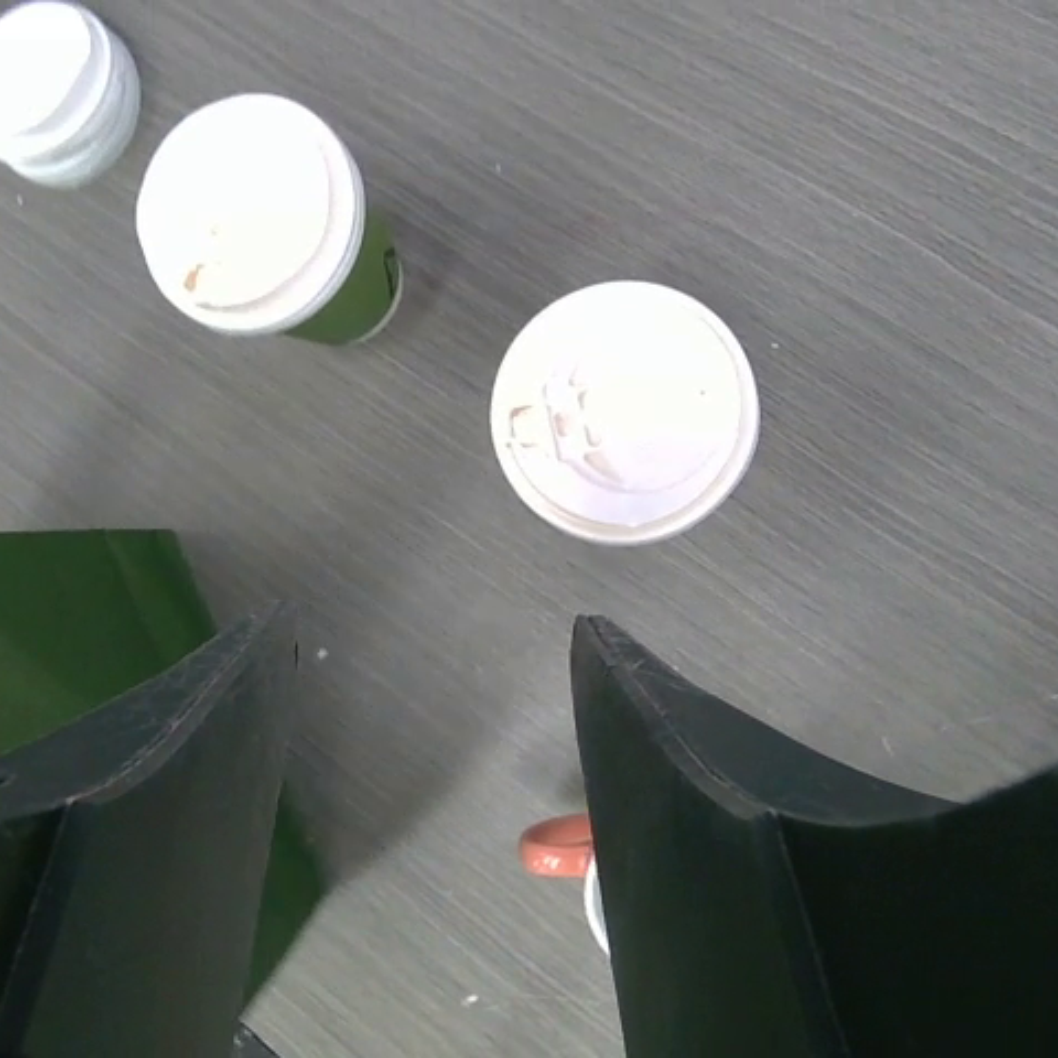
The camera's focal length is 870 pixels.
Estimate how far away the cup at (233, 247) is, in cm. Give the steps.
Real size ≈ 8.8 cm
Endpoints: (158, 284), (362, 185)
Apparent size = √((362 − 158)² + (284 − 185)²) = 227 px
Depth = focal length × real size ÷ apparent size = 870 × 8.8 ÷ 227 = 33.7 cm
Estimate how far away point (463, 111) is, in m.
0.42
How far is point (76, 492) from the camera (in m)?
0.47
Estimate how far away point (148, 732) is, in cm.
8.9
